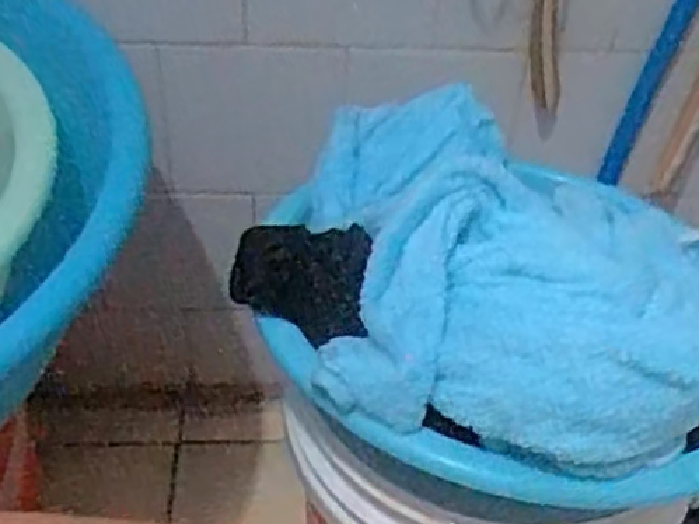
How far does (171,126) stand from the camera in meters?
0.822

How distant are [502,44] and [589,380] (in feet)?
1.322

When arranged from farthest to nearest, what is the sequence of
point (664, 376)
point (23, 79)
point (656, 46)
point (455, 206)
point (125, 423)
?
point (125, 423)
point (656, 46)
point (23, 79)
point (455, 206)
point (664, 376)

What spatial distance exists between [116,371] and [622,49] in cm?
59.2

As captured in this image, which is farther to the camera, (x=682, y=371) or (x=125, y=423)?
(x=125, y=423)

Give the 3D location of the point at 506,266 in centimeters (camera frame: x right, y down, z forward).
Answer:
(7.8, 0.2, 45.0)

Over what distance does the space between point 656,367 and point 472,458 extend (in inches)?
4.05

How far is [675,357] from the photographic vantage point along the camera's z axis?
1.390 feet

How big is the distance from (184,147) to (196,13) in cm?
15.4

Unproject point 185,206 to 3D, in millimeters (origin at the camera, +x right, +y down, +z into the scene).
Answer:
(-150, -51, 832)

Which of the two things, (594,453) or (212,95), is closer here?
(594,453)

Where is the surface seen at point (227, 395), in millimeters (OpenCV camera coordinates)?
(-130, 143, 974)

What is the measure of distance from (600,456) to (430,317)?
0.105 metres

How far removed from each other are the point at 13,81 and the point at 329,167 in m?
0.223

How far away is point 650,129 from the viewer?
2.519ft

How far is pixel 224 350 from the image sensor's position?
944 mm

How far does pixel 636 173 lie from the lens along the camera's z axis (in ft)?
2.556

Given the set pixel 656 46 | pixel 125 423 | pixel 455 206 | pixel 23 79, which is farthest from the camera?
pixel 125 423

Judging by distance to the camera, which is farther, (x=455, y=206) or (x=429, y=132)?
(x=429, y=132)

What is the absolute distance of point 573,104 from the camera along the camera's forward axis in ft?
2.613

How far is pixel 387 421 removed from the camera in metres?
0.462

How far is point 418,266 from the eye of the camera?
459 millimetres

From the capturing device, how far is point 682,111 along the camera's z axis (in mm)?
740
